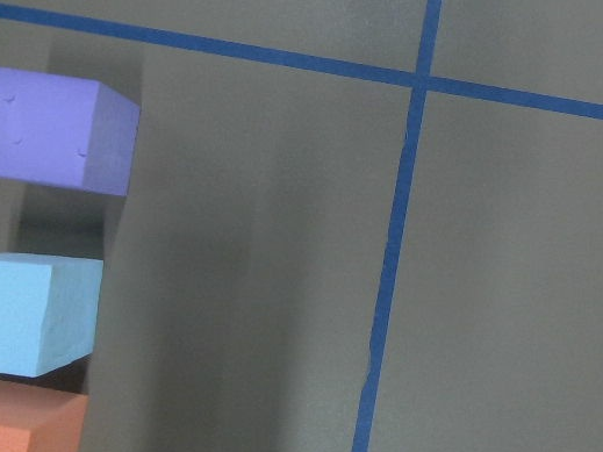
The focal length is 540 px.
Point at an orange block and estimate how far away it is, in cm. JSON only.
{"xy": [35, 422], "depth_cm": 29.4}
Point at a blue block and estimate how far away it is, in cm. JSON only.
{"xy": [43, 294], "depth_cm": 28.4}
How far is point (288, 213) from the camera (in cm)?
35.6
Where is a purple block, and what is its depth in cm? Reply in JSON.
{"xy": [62, 129], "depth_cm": 29.5}
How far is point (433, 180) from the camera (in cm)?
35.9
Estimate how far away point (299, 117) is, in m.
0.360
